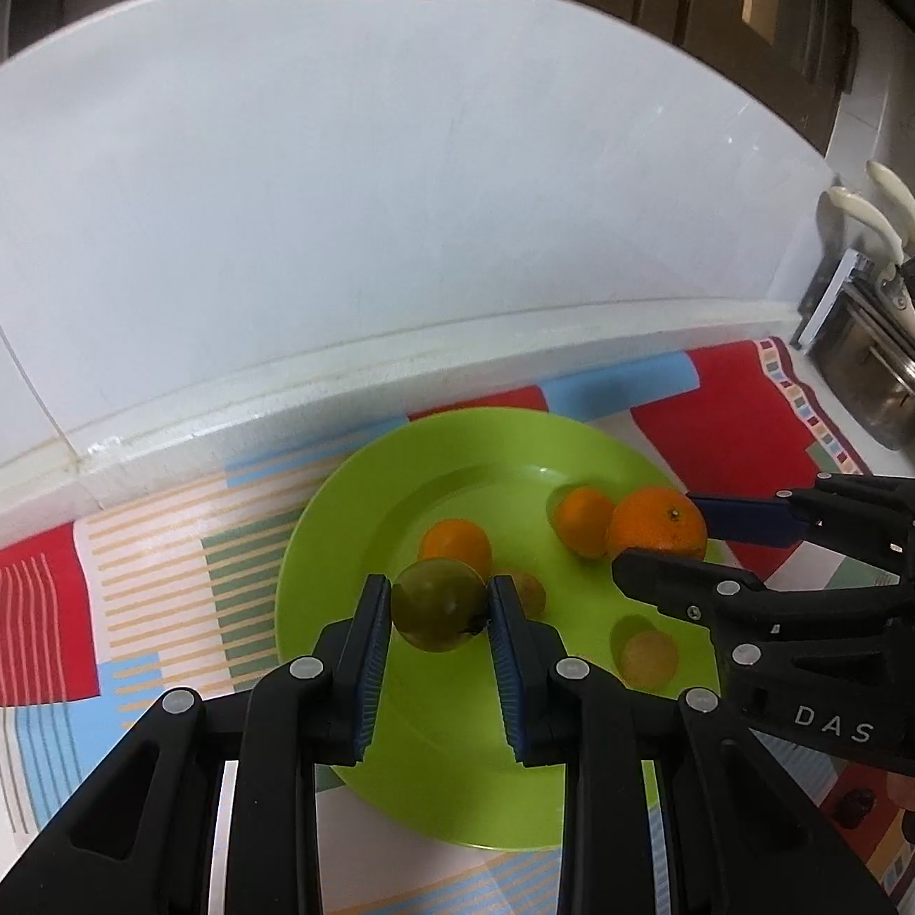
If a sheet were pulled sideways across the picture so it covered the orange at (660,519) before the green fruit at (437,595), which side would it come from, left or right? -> right
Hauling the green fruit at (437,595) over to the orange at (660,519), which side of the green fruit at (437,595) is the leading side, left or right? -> right
